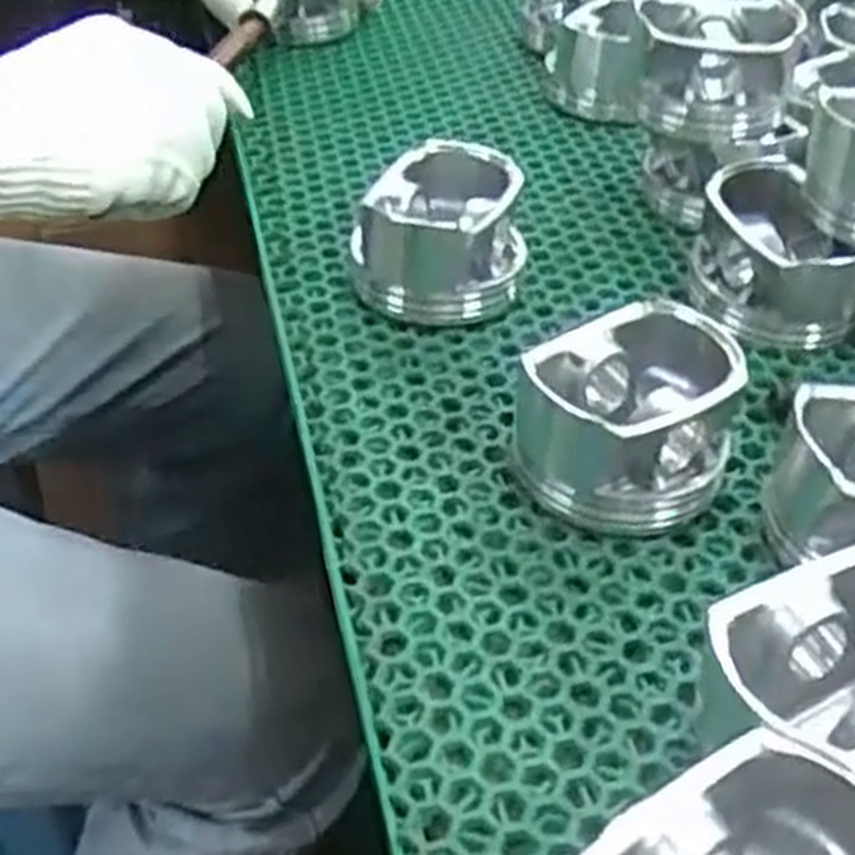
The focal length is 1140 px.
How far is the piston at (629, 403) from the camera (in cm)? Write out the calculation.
Opposite edges: (514, 381), (748, 381)
True size ≈ 8.3 cm
Apparent size = 748 − 514 = 234 px
Distance = focal length × true size / apparent size = 1140 × 8.3 / 234 = 40.4 cm
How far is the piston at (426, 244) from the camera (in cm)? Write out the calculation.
Opposite edges: (437, 138), (437, 328)
True size ≈ 8.2 cm
Apparent size = 328 − 138 = 190 px
Distance = focal length × true size / apparent size = 1140 × 8.2 / 190 = 49.2 cm
